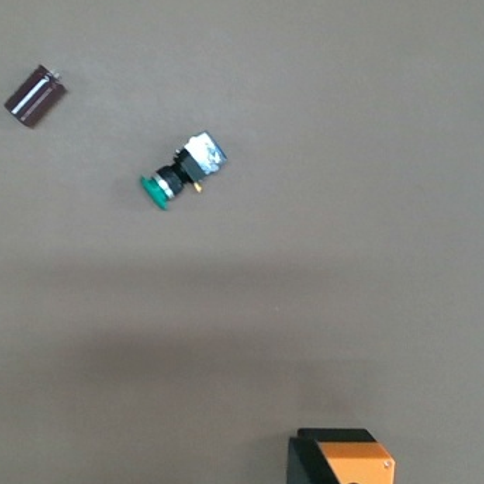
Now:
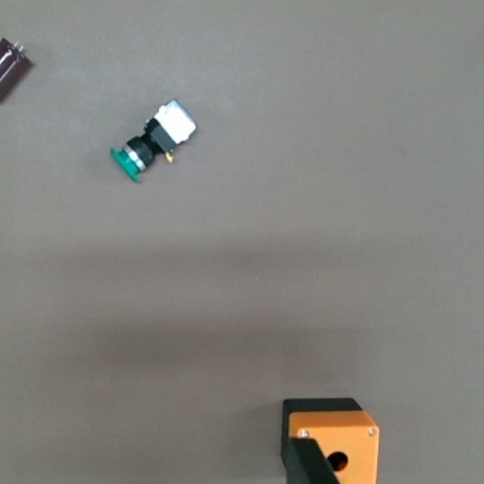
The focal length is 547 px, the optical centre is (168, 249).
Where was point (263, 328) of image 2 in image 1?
[281, 357]
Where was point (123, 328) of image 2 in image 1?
[143, 353]
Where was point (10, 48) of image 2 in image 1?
[47, 75]
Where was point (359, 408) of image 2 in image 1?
[373, 440]
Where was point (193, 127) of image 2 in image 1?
[222, 159]
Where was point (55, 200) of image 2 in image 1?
[82, 224]
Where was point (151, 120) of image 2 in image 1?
[181, 150]
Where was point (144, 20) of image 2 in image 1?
[177, 53]
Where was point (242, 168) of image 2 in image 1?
[267, 199]
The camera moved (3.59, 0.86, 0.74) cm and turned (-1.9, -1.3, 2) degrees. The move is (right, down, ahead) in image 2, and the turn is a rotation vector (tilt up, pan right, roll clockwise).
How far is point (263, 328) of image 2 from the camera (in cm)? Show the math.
Match in image 1: (281, 357)
Lens distortion: small
With the camera's turn undone = (281, 357) rotated by (1.9, 1.3, -2) degrees = (297, 335)
Parallax in x = 297 - 263 = 34 px
Pixels from centre = 297 - 168 = 129 px
Depth = (focal length · move right - pixels from centre · move ahead) / parallax = (547 · 3.59 - 129 · 0.74) / 34 = (1963.73 - 95.46) / 34 = 1868.27 / 34 = 54.9 cm
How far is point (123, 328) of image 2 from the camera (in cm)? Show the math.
Match in image 1: (143, 353)
Lens distortion: small
With the camera's turn undone = (143, 353) rotated by (1.9, 1.3, -2) degrees = (159, 335)
Parallax in x = 159 - 123 = 36 px
Pixels from centre = 159 - 168 = -9 px
Depth = (focal length · move right - pixels from centre · move ahead) / parallax = (547 · 3.59 - (-9) · 0.74) / 36 = (1963.73 - (-6.66)) / 36 = 1970.39 / 36 = 54.7 cm
